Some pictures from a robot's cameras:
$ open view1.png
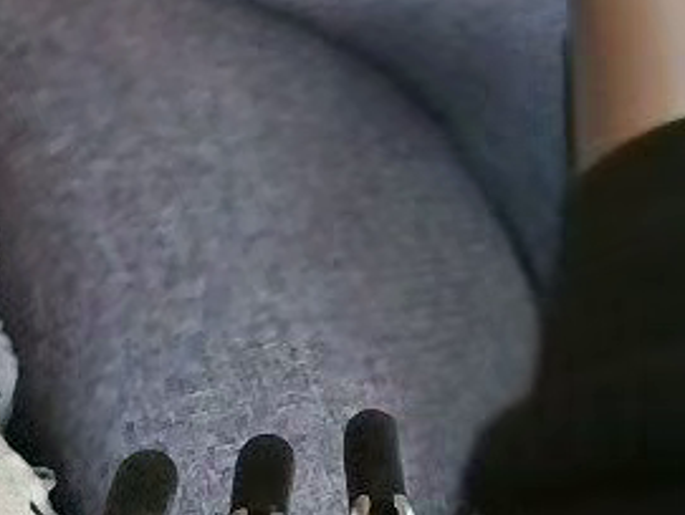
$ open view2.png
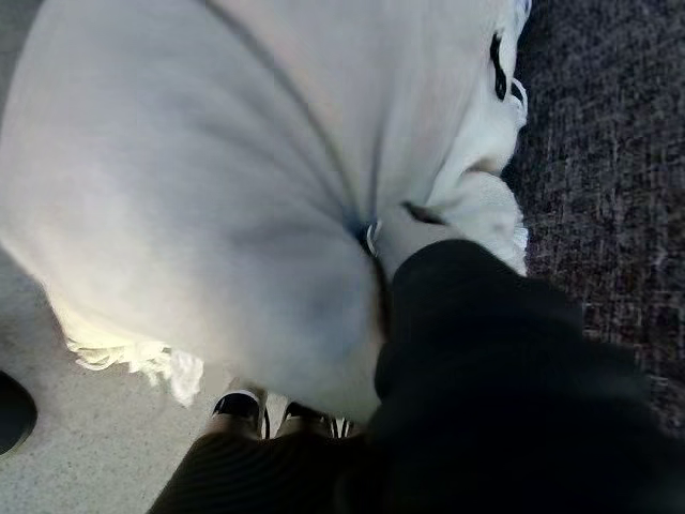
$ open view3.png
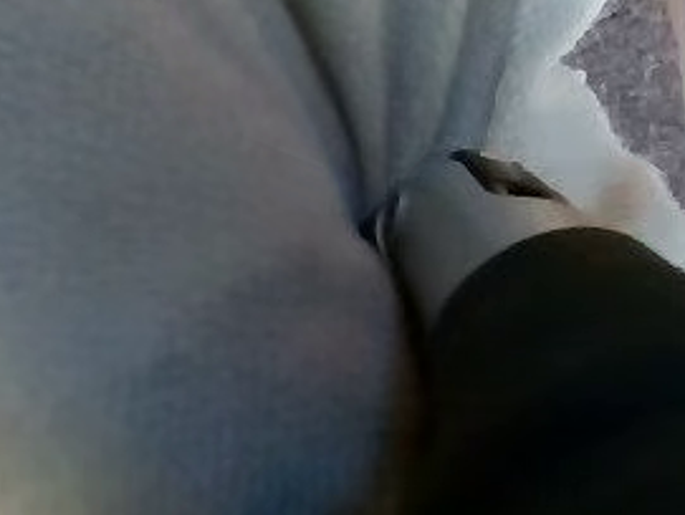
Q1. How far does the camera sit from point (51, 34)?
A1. roughly 6.2 centimetres

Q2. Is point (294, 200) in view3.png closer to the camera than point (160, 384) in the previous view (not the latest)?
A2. yep

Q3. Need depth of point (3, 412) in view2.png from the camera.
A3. roughly 23.6 centimetres

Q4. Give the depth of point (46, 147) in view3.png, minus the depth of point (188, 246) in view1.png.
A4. -40.0 centimetres

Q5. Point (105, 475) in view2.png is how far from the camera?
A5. roughly 26.4 centimetres

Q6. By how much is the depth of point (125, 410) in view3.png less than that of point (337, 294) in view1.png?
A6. 47.3 centimetres

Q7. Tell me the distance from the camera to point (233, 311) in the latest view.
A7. roughly 6.9 centimetres

